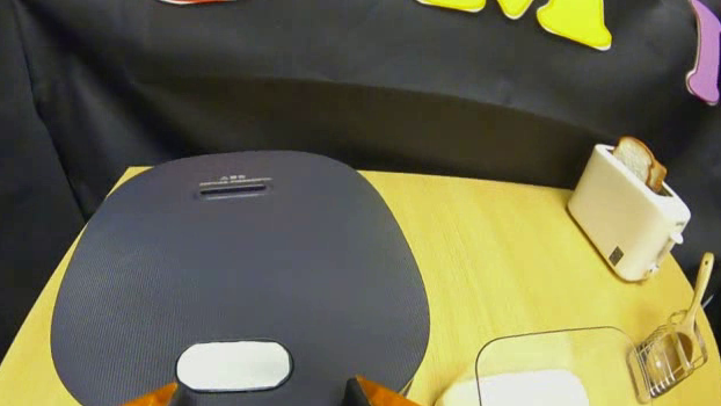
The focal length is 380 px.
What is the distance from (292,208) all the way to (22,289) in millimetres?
793

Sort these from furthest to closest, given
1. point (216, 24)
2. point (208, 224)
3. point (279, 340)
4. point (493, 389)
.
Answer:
point (216, 24) > point (493, 389) > point (208, 224) > point (279, 340)

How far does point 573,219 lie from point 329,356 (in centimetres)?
61.5

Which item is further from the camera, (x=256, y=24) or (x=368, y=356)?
(x=256, y=24)

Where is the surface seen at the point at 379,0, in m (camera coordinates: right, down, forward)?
(0.048, -0.338, 0.470)

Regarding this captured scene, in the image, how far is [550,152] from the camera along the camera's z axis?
24.16 inches

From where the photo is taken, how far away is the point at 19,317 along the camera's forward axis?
53.7cm

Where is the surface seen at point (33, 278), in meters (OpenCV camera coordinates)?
(-0.730, 0.177, 0.570)

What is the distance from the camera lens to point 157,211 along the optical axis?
22.4 cm

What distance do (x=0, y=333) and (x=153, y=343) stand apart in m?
0.829

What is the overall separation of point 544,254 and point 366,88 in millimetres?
391

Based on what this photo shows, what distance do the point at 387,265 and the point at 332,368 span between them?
0.077 metres

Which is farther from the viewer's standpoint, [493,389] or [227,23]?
[227,23]

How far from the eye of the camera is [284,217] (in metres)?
0.231

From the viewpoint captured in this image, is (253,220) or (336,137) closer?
(253,220)

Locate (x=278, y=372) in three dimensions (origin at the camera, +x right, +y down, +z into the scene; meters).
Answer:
(-0.034, 0.086, 0.145)

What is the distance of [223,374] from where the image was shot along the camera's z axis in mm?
140

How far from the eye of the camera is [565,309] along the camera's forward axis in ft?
1.377

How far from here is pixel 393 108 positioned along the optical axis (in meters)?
0.576

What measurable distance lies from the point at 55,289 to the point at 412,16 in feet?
2.183

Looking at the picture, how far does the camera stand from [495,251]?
0.512m

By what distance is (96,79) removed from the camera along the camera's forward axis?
52.7cm

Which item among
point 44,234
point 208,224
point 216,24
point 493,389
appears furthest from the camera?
point 44,234
